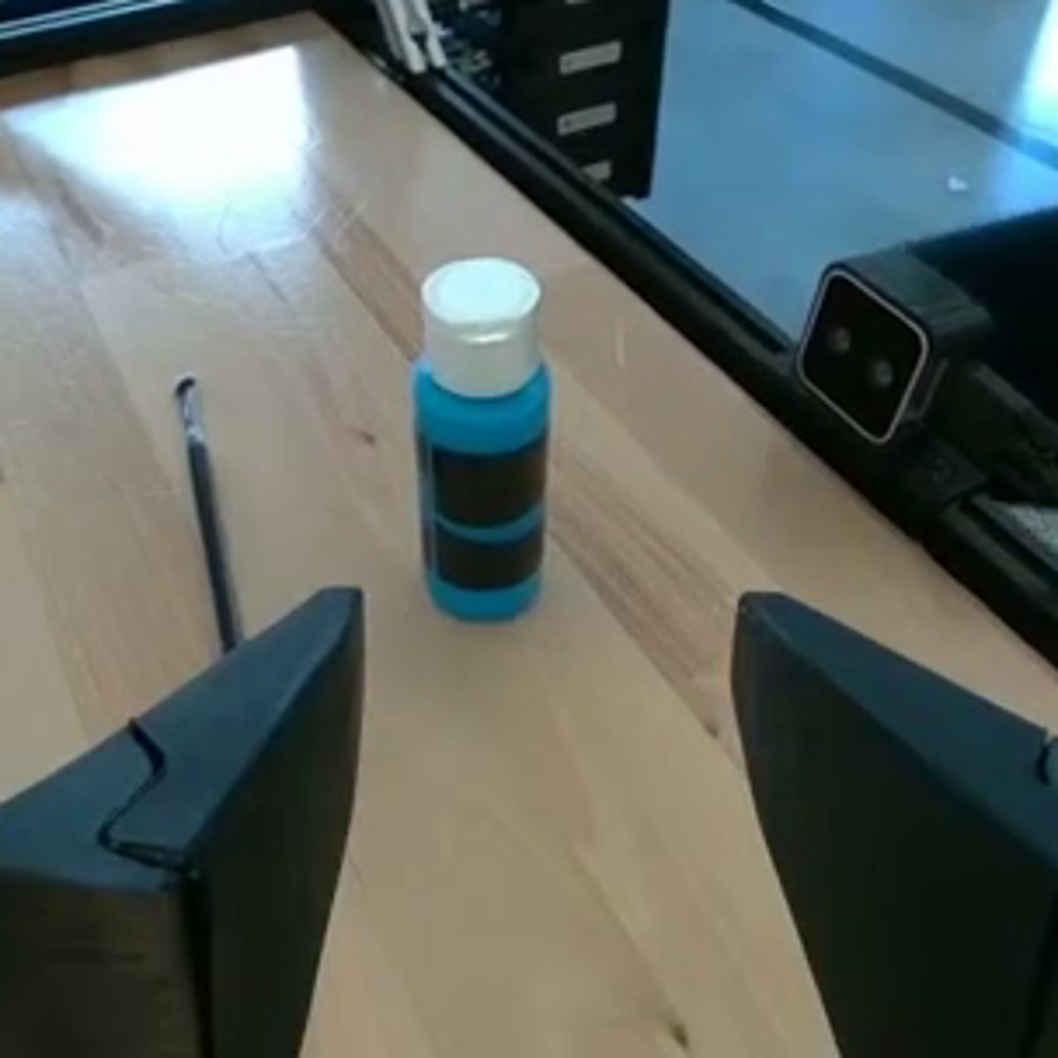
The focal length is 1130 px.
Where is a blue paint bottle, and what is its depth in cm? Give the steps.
Position in the image: (482, 374)
Edges: (419, 440), (548, 440)
Span in the image = 548 − 419 = 129 px
Real span ≈ 3.1 cm
Distance from the camera = focal length × real span / span in the image = 1130 × 3.1 / 129 = 27.2 cm
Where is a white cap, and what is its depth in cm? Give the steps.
Position in the image: (482, 294)
Edges: (478, 258), (484, 394)
Span in the image = √((484 − 478)² + (394 − 258)²) = 136 px
Real span ≈ 3.2 cm
Distance from the camera = focal length × real span / span in the image = 1130 × 3.2 / 136 = 26.6 cm
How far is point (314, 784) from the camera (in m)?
0.083
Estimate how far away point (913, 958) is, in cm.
7.3
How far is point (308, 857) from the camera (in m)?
0.082
